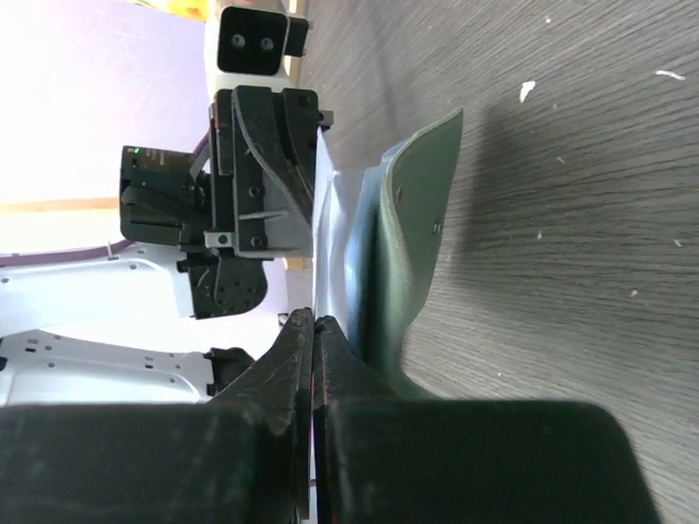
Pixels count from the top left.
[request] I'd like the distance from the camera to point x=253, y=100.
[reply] 10.6 inches
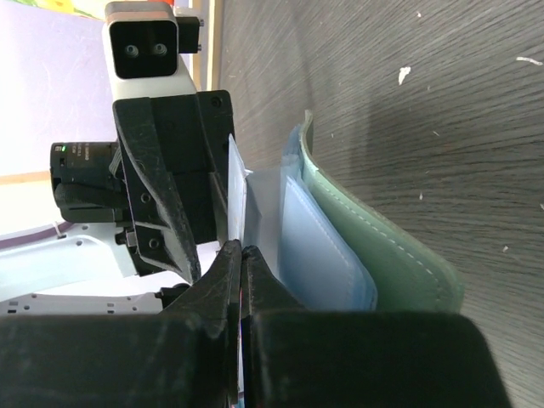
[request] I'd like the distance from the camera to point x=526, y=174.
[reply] 5.5 inches
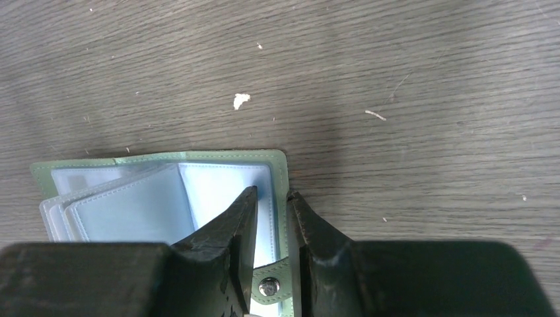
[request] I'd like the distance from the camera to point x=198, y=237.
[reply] 3.3 inches
